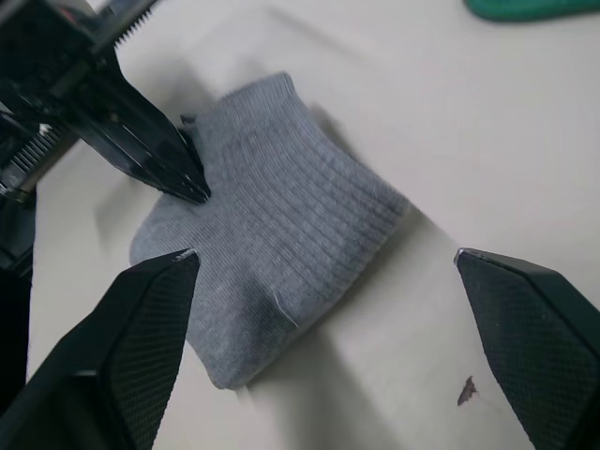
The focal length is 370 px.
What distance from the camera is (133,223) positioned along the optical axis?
206 mm

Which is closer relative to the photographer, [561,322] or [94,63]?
[561,322]

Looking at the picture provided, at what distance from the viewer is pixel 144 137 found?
0.16 meters

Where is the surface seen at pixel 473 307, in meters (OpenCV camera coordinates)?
(0.045, 0.022, 0.095)

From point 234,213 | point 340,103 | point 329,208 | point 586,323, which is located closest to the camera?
point 586,323

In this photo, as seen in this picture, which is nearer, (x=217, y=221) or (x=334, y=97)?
(x=217, y=221)

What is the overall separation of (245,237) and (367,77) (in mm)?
101

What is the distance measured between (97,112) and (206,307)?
0.321ft

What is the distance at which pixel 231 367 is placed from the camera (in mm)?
115

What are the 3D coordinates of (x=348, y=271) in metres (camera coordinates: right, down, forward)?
(0.015, 0.014, 0.109)

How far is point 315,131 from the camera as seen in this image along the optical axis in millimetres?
129

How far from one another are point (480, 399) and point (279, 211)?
0.08 metres

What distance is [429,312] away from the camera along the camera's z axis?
4.34 inches

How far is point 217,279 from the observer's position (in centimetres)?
13.1

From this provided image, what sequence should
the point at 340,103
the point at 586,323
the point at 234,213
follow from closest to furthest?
1. the point at 586,323
2. the point at 234,213
3. the point at 340,103

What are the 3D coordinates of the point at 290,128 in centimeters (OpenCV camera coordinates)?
(-0.3, -3.5, 13.5)

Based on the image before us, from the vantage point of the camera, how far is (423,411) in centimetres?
9.9

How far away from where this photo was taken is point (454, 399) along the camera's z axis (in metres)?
0.10

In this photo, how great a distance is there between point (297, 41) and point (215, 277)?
0.16 metres

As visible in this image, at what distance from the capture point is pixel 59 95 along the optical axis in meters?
0.15

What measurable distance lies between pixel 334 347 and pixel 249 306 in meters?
0.03

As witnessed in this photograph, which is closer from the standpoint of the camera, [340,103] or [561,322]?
[561,322]

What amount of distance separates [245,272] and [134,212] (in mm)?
118
